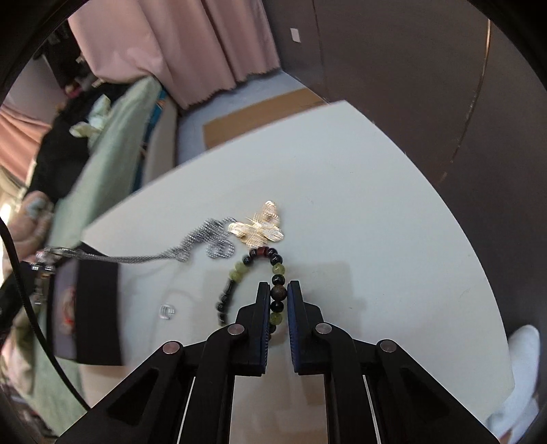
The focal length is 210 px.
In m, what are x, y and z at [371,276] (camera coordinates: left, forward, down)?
(-0.063, 0.128, 0.028)

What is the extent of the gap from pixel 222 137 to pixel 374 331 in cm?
107.0

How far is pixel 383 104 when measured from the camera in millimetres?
518

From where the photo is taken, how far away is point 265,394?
10.9 cm

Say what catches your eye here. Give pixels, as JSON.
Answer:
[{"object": "bead bracelet", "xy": [278, 270]}]

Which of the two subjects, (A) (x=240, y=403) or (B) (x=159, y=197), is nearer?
(A) (x=240, y=403)

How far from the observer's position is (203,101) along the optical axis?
48.34 inches

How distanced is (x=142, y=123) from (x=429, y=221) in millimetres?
872

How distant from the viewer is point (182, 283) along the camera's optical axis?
0.16 meters

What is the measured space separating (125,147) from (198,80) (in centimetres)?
90.4

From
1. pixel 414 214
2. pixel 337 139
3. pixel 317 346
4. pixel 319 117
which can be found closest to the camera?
pixel 317 346

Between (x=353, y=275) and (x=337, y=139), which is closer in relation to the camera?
(x=353, y=275)

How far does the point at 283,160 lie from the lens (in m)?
0.19

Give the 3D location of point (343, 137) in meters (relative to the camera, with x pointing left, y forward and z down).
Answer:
(-0.066, 0.185, -0.097)

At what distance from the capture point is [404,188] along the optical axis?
0.15 m

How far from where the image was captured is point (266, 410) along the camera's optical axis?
104 millimetres

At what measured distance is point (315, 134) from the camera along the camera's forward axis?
0.641 feet

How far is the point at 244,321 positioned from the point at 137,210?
0.717 feet
